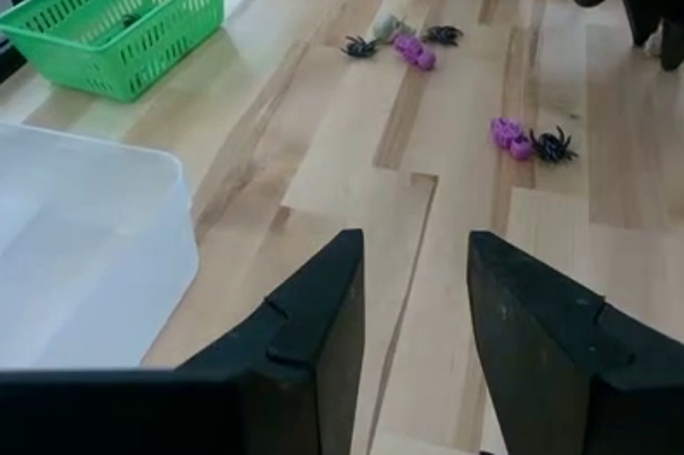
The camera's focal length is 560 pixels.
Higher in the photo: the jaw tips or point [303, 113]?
point [303, 113]

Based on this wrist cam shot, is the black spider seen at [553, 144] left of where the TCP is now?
no

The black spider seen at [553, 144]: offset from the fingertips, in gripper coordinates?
right by 10.6 centimetres, down by 5.7 centimetres and forward by 23.7 centimetres

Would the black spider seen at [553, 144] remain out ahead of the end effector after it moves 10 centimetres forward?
yes

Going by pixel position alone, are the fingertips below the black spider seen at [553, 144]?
yes

